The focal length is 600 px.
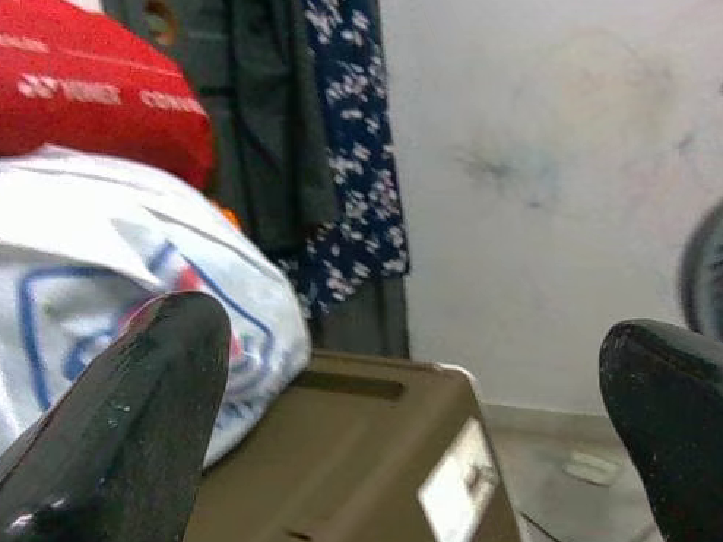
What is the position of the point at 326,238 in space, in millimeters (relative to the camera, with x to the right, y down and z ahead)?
(-62, -55, 1061)

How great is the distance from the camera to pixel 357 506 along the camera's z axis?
1.009 ft

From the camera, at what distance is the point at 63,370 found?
1.014 feet

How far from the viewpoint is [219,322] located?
99 mm

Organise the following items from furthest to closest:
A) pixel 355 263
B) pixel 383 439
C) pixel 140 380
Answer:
pixel 355 263 → pixel 383 439 → pixel 140 380

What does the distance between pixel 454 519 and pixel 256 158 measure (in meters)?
0.688

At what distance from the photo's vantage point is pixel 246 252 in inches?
17.67

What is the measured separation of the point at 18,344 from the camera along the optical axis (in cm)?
29.6

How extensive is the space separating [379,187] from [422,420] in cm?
85.5

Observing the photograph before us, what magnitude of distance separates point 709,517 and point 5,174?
15.77 inches

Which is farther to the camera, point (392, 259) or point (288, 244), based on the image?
point (392, 259)

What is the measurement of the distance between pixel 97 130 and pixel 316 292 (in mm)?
627

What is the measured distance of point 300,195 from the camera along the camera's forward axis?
0.931 metres

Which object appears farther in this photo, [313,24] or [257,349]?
[313,24]

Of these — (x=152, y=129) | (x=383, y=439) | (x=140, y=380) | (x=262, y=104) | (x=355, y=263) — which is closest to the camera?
(x=140, y=380)

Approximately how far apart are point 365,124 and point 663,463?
1.126 metres

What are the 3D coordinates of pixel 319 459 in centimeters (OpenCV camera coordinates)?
(-2.6, 11.3, 35.3)

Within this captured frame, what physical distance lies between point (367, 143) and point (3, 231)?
914 millimetres

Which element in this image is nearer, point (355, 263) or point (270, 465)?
point (270, 465)

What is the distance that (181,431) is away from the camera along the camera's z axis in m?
0.080

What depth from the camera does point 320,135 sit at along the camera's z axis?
93.2cm

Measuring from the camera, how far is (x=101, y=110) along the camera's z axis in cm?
42.8

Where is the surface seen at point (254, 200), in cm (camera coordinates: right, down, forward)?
(-16.7, -10.9, 94.9)
